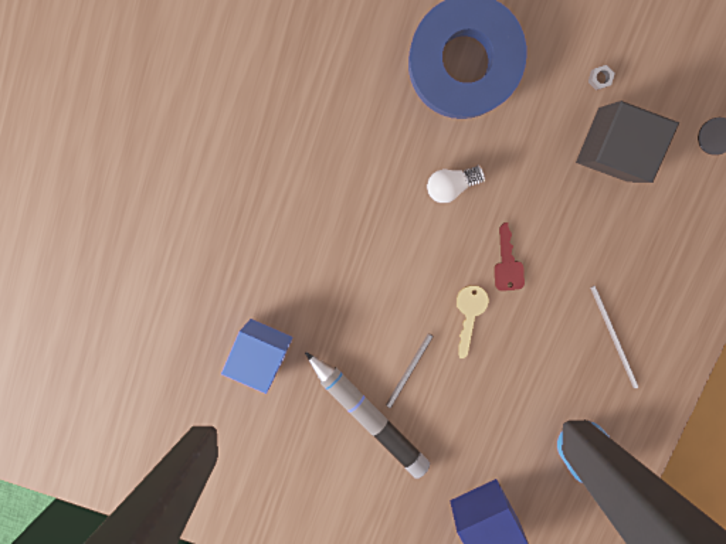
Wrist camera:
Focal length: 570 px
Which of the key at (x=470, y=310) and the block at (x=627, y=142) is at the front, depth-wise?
The block is closer.

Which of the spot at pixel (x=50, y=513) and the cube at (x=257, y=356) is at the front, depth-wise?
The cube at (x=257, y=356) is closer.

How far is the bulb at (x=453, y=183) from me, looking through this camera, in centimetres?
Estimated at 36.0 cm.

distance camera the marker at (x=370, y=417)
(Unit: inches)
15.5 in or so.

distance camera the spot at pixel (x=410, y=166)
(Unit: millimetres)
It's roughly 380 mm from the lens.

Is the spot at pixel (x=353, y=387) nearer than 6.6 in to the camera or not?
no

